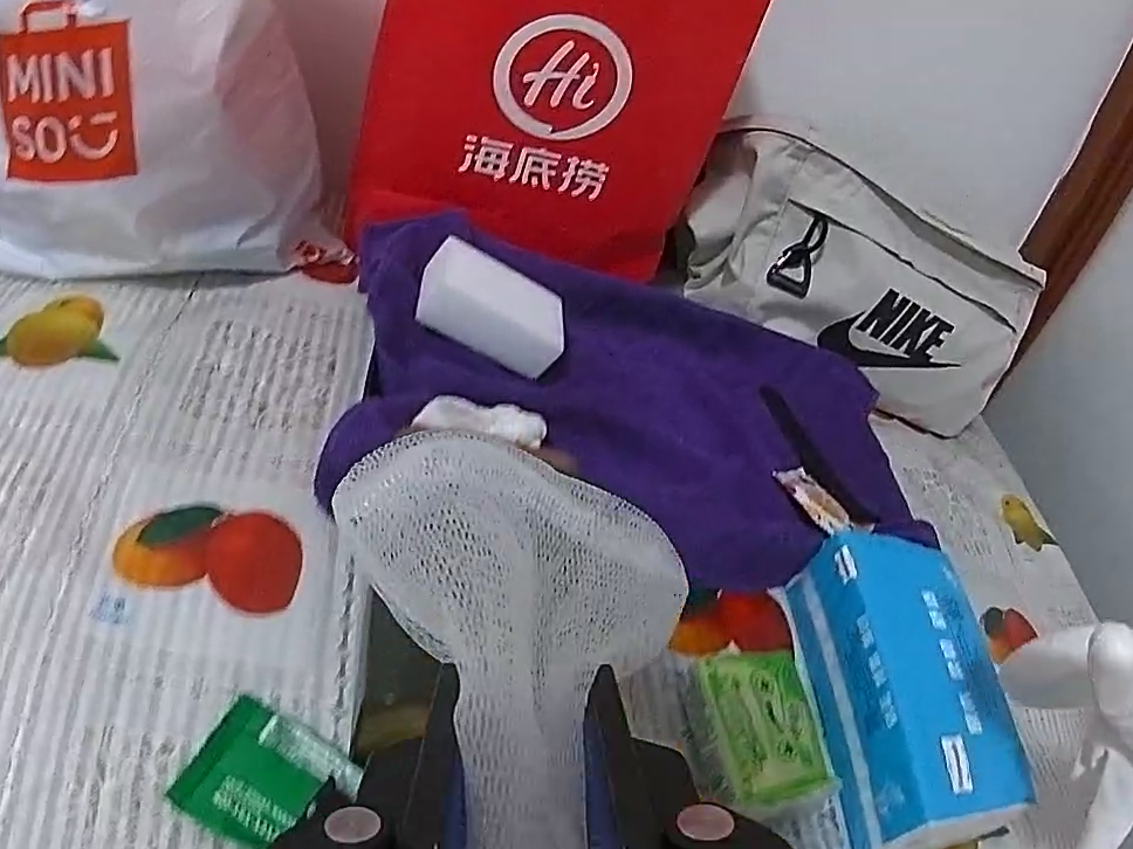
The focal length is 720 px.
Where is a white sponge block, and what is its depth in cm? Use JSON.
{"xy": [473, 301], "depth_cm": 37.4}
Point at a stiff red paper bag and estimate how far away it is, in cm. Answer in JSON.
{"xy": [564, 47], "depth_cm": 36.7}
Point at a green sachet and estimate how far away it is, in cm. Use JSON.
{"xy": [258, 771], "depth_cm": 23.1}
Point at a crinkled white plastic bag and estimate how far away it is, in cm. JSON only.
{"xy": [128, 121], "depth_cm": 28.0}
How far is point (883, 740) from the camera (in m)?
0.28
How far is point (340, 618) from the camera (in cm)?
28.7
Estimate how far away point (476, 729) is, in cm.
12.3
